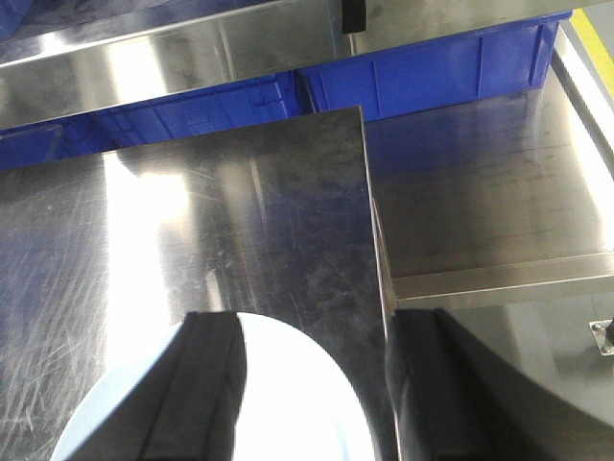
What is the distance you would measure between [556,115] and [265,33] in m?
0.734

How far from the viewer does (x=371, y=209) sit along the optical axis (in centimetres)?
35.3

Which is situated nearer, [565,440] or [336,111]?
[565,440]

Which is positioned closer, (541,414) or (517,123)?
(541,414)

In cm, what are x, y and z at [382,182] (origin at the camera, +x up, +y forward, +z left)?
(5.6, 91.6, -14.4)

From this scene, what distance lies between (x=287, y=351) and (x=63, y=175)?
0.305 m

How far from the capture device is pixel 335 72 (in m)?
0.914

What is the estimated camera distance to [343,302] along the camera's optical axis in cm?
31.0

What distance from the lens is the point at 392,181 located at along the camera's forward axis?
2.996ft

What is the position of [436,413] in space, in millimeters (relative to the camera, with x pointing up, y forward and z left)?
(-34, 80, -21)

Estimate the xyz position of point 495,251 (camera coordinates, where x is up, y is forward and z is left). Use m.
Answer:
(-0.063, 0.762, -0.299)

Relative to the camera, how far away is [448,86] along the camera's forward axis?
37.36 inches

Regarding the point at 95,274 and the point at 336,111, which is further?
the point at 336,111

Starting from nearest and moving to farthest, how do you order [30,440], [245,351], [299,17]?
1. [245,351]
2. [30,440]
3. [299,17]

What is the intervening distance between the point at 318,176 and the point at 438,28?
0.148 m

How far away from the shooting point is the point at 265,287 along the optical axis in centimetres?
33.2

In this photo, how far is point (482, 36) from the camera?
843 millimetres

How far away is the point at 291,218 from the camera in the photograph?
1.193ft

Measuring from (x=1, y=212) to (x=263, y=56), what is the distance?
0.285 metres

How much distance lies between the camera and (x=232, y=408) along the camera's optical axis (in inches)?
3.74

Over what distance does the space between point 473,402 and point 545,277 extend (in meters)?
0.700

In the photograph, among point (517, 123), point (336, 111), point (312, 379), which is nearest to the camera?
point (312, 379)

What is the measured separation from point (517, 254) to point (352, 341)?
0.546m
